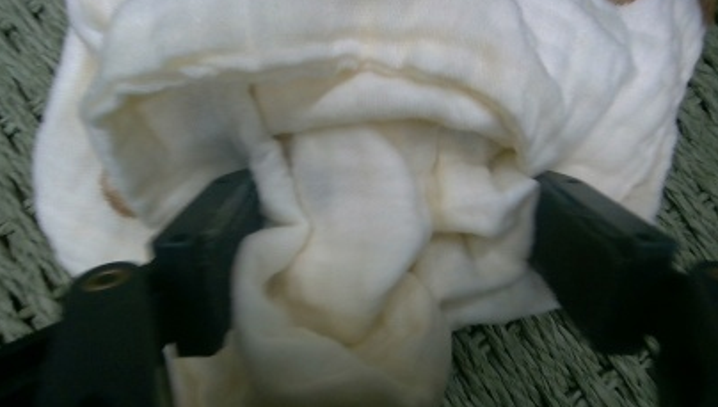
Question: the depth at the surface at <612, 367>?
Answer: 10.5cm.

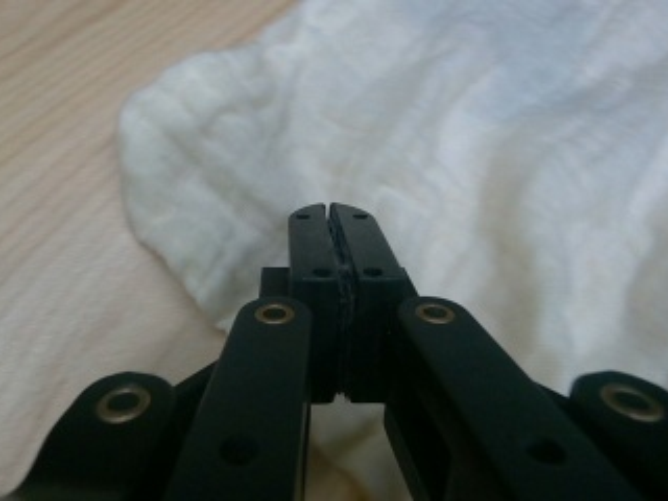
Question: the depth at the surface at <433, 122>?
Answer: 13.6cm.

